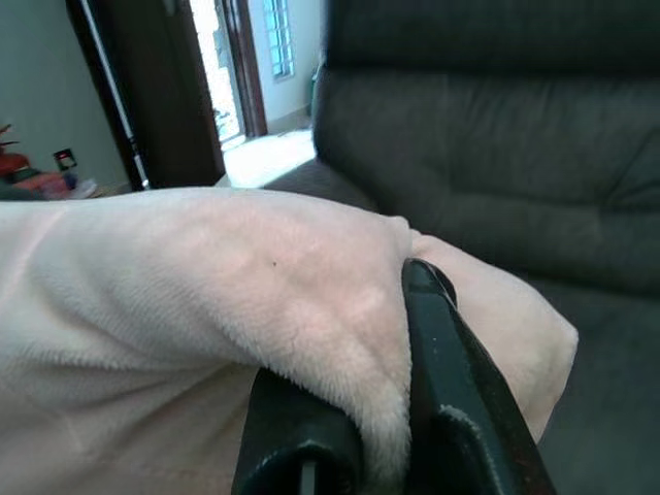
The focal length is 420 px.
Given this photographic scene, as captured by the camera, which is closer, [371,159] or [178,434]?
[178,434]

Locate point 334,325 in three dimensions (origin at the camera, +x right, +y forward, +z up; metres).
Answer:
(0.001, 0.057, -0.012)

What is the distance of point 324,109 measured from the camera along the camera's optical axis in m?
0.81

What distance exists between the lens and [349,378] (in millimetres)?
55

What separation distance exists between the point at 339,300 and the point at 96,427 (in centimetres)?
6.8

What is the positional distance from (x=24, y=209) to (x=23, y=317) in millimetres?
31

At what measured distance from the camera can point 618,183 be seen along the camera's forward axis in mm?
592

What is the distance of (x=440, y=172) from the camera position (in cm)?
70.8

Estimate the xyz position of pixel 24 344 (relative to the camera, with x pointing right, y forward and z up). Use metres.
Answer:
(-0.059, 0.079, -0.021)

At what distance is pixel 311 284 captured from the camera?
0.198 feet

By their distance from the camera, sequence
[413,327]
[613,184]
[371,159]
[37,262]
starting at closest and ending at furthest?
[413,327] < [37,262] < [613,184] < [371,159]

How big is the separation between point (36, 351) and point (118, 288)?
27 mm

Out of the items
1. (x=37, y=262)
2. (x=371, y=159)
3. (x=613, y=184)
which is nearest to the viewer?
(x=37, y=262)

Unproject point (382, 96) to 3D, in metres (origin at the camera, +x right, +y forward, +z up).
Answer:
(0.096, 0.752, 0.255)

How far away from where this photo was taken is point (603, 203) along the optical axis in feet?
1.99

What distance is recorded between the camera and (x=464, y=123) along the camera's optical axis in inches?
26.64

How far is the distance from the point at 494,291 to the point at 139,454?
0.302ft

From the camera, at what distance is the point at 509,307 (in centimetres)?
9.8

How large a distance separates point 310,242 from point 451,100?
698 mm

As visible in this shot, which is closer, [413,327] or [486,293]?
[413,327]

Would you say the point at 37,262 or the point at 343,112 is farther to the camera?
the point at 343,112

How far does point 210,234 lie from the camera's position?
66 mm
